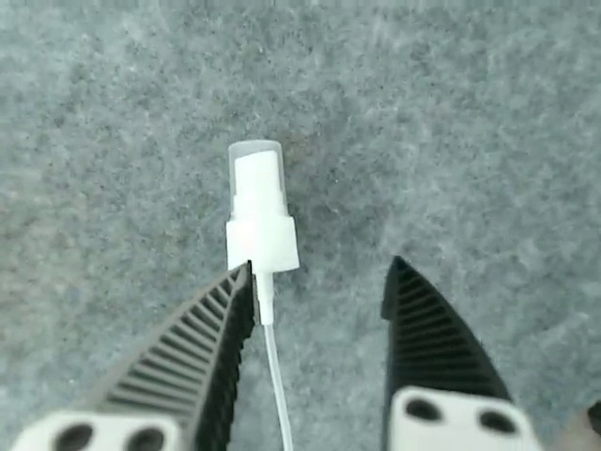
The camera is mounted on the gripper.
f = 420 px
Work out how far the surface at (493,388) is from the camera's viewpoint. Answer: Somewhere near 8.1 centimeters.
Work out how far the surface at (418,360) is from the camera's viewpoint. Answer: Somewhere near 9.3 centimeters.
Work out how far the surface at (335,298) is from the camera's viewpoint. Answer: Somewhere near 15.2 centimeters.
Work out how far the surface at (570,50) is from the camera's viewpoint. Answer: Somewhere near 15.7 centimeters.
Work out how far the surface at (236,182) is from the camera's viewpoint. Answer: Somewhere near 14.2 centimeters.
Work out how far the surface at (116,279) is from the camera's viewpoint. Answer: Somewhere near 14.9 centimeters.
